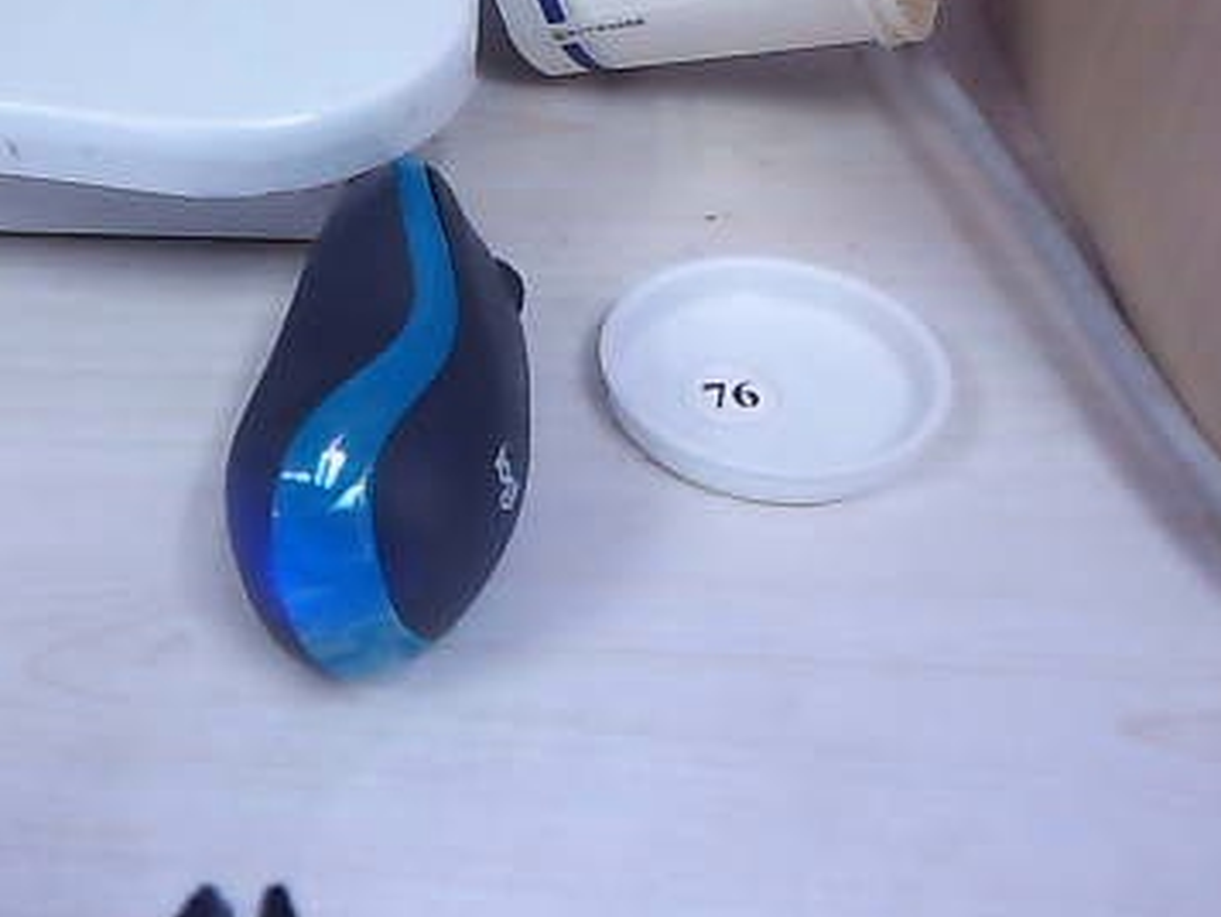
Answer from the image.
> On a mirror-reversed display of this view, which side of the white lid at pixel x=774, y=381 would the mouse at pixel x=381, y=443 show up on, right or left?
Right
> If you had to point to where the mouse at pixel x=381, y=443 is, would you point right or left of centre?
Left
